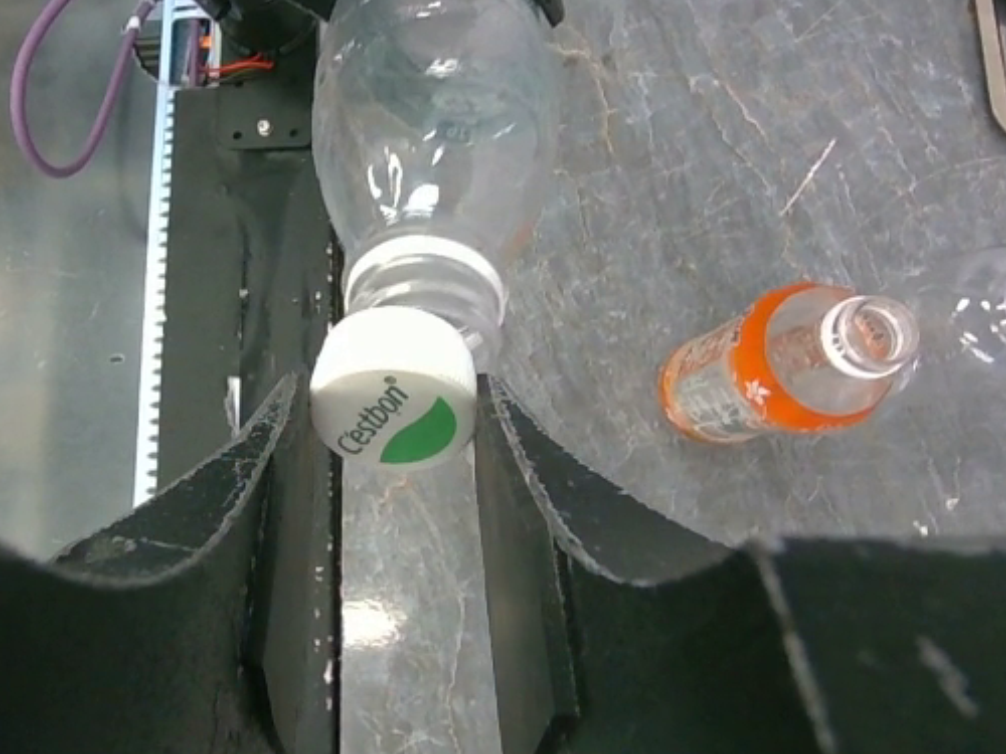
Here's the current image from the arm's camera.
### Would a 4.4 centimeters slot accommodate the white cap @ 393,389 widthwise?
Yes.

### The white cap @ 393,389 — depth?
13.2 centimeters.

